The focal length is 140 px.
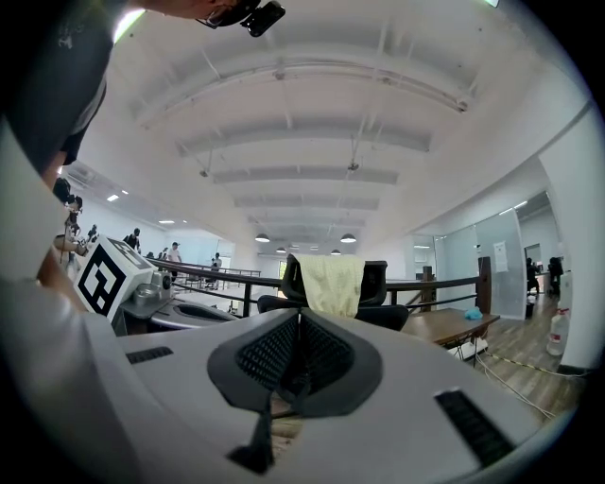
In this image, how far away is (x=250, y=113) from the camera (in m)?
2.03

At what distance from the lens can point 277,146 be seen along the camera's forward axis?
2.82 meters

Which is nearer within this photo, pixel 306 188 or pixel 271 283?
pixel 271 283

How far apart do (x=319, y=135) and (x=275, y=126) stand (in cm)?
90.2

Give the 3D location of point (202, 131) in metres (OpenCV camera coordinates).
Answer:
(-2.128, -2.292, 2.208)

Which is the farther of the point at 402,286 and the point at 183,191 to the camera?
the point at 183,191

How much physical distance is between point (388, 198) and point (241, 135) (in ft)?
14.32

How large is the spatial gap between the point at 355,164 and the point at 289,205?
2.90 meters

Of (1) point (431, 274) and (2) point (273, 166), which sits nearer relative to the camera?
(1) point (431, 274)

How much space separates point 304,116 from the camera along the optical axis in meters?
2.12

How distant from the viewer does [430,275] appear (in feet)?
8.34

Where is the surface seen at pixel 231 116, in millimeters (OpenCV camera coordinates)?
(-1370, -2343, 2029)

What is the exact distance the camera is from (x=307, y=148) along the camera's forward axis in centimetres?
287.6

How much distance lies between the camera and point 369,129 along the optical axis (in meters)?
2.14

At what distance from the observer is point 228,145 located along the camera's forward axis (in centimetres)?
263.5

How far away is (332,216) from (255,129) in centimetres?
386.4

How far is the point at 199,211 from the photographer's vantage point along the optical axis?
13.440 ft

